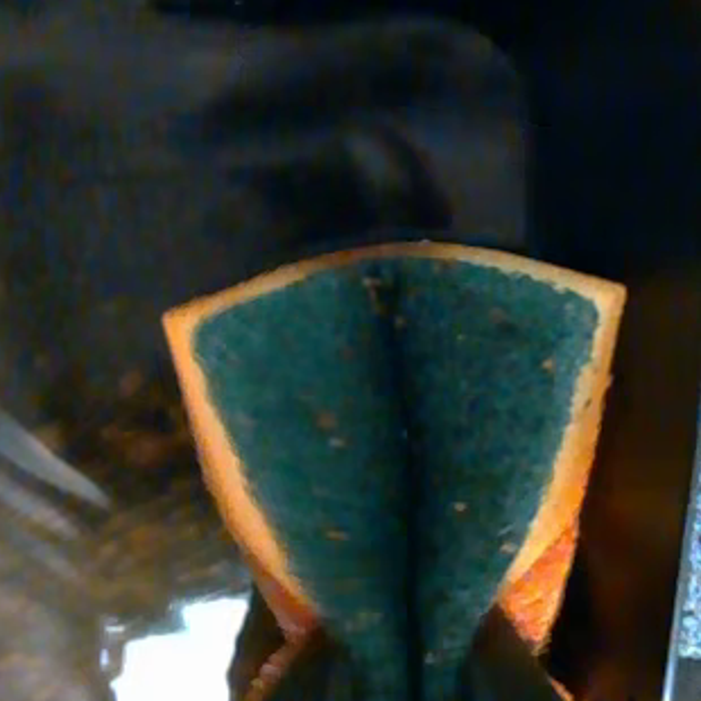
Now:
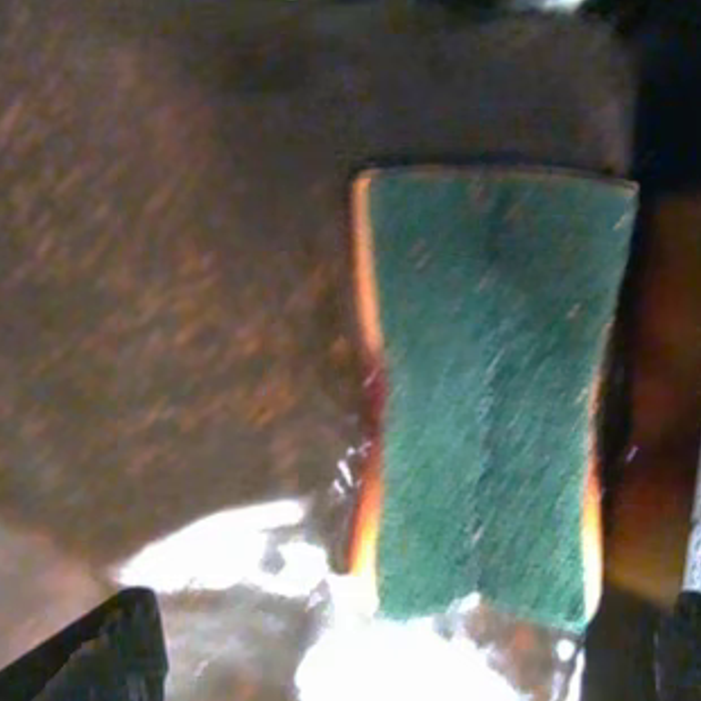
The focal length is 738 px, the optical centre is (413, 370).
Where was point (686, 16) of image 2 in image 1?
[612, 17]
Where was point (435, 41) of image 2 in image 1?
[219, 54]
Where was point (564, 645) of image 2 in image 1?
out of view
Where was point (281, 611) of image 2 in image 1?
out of view
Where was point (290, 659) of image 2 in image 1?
out of view
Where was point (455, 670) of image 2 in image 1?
out of view
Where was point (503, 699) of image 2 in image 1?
out of view
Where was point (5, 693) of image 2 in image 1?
on the gripper
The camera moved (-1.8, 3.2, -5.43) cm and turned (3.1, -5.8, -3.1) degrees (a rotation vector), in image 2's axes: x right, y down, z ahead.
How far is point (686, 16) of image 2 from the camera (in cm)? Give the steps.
Match in image 1: (612, 17)
Lens distortion: small
Without the rotation = (612, 17) rotated by (-3.1, 5.8, 3.1) degrees = (707, 67)
Disparity in y = 67 - 16 = 51 px
Pixels from centre = 67 - 370 = -303 px
Depth = (focal length * move down - pixels from centre * move ahead) / disparity = (738 * 3.2 - (-303) * (-5.43)) / 51 = (2361.6 - 1645.29) / 51 = 716.31 / 51 = 14.0 cm
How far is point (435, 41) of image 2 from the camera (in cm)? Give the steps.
Match in image 1: (219, 54)
Lens distortion: small
Without the rotation = (219, 54) rotated by (-3.1, 5.8, 3.1) degrees = (316, 98)
Disparity in x = 316 - 435 = -119 px
Pixels from centre = 316 - 413 = -97 px
Depth = (focal length * move right - pixels from centre * move ahead) / disparity = (738 * (-1.8) - (-97) * (-5.43)) / (-119) = (-1328.4 - 526.71) / (-119) = -1855.11 / (-119) = 15.6 cm
